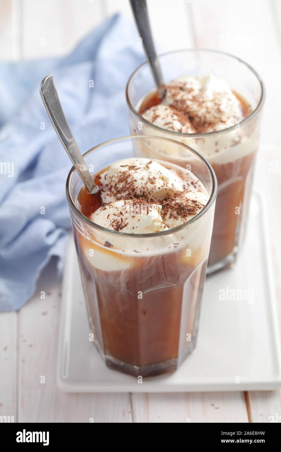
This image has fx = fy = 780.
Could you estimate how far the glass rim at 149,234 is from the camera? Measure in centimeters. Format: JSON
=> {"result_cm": 42}
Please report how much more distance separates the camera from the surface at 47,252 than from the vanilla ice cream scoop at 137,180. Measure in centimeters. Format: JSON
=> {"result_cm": 13}
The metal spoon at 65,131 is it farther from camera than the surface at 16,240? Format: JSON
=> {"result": false}
